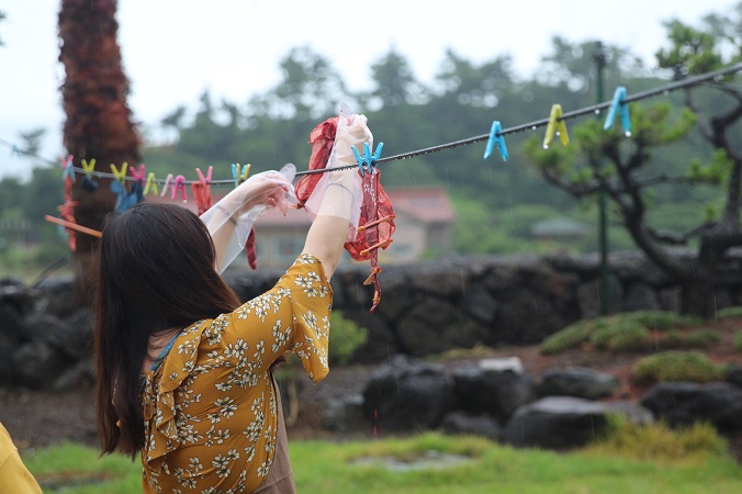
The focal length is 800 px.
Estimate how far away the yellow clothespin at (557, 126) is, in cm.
186.1
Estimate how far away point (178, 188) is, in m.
3.07
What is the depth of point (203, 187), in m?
3.03
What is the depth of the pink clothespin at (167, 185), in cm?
312.9
